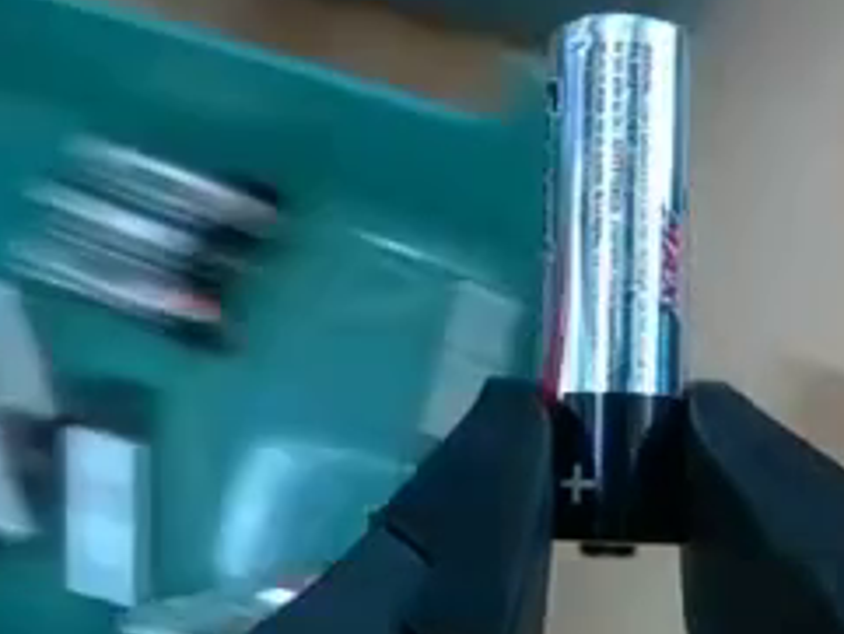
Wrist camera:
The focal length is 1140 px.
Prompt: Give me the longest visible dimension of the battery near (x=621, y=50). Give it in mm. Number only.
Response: 48

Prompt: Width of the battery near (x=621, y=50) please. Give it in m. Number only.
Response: 0.012

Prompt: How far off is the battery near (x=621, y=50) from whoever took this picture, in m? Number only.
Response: 0.104

